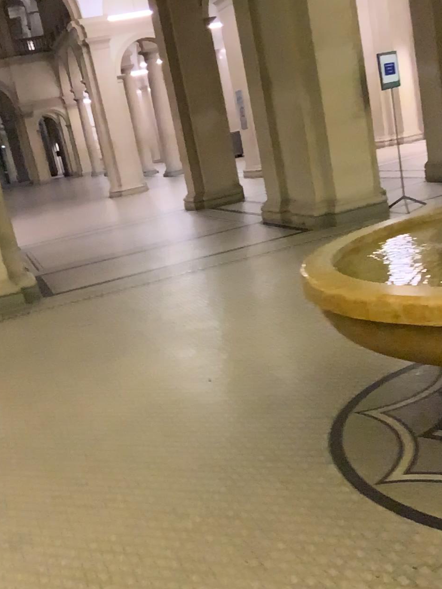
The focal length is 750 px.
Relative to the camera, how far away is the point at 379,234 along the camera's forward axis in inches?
139

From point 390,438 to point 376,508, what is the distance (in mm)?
540

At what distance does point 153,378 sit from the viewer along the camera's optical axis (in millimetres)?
4509

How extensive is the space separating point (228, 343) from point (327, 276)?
2.15 metres

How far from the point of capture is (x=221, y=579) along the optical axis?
2.39 meters

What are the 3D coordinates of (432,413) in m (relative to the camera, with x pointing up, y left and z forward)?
(-0.53, -0.94, 3.29)

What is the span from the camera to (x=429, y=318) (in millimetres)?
2262

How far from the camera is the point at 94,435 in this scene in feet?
12.6

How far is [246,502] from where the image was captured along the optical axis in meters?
2.87

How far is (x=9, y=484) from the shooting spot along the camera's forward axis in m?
3.45

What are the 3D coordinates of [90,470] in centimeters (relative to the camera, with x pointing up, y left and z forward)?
(-81, 60, 344)

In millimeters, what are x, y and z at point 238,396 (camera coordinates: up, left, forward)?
(-546, -96, 3987)

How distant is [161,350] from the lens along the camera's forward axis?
499cm

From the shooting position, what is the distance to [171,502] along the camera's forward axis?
118 inches
